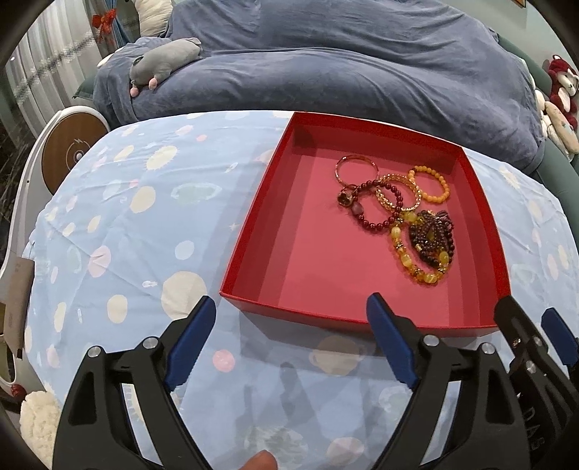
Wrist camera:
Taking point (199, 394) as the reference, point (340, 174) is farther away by 12.0 cm.
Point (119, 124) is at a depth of 78.9 cm.
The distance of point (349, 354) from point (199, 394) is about 13.0 cm.
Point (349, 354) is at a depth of 15.5 cm.
